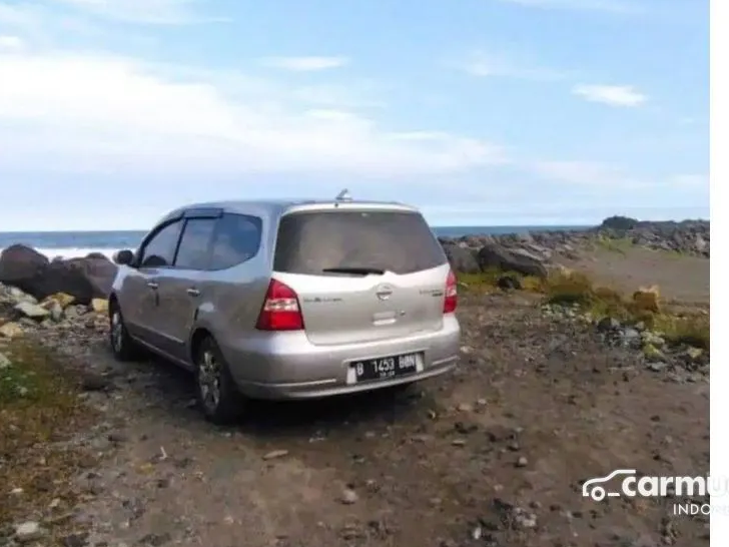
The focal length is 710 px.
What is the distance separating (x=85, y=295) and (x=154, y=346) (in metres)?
4.75

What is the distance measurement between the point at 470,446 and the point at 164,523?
184cm

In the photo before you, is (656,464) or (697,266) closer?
(656,464)

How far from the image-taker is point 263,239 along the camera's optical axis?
4229mm

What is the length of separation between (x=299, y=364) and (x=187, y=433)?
996 millimetres

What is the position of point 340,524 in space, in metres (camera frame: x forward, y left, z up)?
(3.24, 0.11, -1.15)

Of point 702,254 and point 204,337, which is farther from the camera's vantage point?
point 702,254

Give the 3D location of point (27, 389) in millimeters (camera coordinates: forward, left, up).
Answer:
(5124, 2476, -850)

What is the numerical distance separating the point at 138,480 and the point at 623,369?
12.7 feet

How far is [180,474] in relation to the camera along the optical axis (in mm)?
3807

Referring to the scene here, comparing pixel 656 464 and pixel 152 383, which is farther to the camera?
pixel 152 383

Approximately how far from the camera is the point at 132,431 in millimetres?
4539

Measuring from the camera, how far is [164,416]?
4.82 metres

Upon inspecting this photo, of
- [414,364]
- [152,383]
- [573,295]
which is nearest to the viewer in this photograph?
[414,364]

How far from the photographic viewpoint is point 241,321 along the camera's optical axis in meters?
4.20

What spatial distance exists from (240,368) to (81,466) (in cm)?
104

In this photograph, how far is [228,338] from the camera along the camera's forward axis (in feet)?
14.1

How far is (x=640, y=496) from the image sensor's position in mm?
3561

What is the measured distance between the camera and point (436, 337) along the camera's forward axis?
14.9 ft

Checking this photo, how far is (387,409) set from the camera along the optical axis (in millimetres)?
4851

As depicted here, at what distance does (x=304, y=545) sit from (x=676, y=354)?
14.0 feet

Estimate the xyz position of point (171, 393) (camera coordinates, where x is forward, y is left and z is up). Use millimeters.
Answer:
(5357, 1473, -915)

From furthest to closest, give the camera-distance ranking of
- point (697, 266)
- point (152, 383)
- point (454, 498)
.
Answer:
point (697, 266), point (152, 383), point (454, 498)
